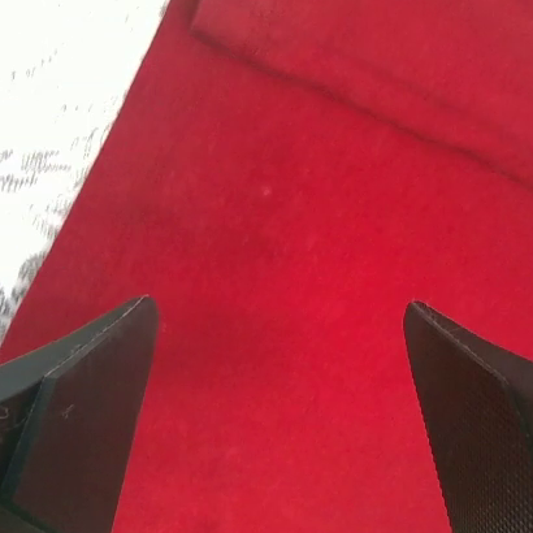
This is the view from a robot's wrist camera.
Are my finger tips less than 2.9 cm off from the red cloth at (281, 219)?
No.
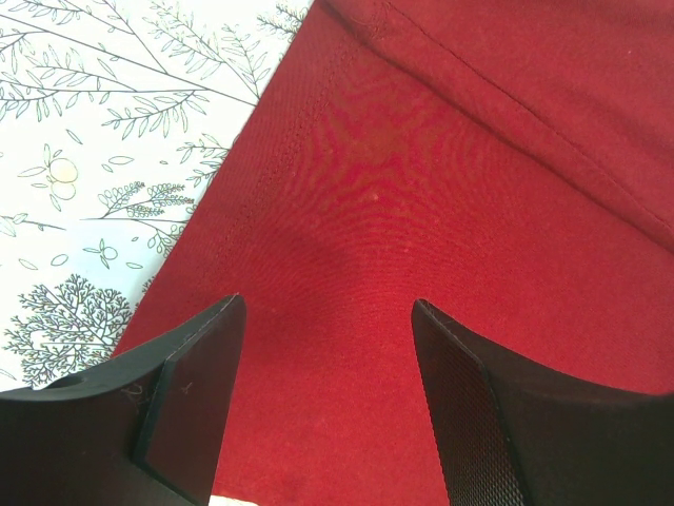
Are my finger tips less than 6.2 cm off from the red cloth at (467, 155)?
No.
